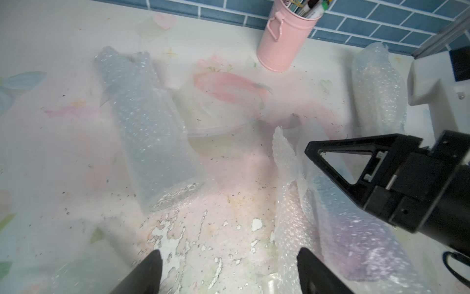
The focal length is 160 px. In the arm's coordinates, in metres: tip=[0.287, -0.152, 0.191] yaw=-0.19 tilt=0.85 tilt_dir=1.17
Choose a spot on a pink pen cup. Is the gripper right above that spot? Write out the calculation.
Pink pen cup: at (282, 43)
Spot straight below the gripper: (203, 232)
Offset right in the image ≈ 0.138 m
Offset up in the image ≈ 0.339 m
Image right, in the arm's axes = (cos(yaw), sin(yaw)) = (cos(-0.19), sin(-0.19)) = (0.982, -0.189)
Image up, in the arm's axes = (-sin(yaw), cos(yaw)) = (0.189, 0.982)
Move = offset right × image right + offset up × image up = 0.138 × (0.982, -0.189) + 0.339 × (0.189, 0.982) = (0.200, 0.307) m
Target = tip + move = (0.287, -0.152) + (0.200, 0.307) = (0.487, 0.155) m
Length of the move = √(0.200² + 0.307²) = 0.366 m
Lined up (within 0.02 m)? 0.366 ≥ 0.02, so no
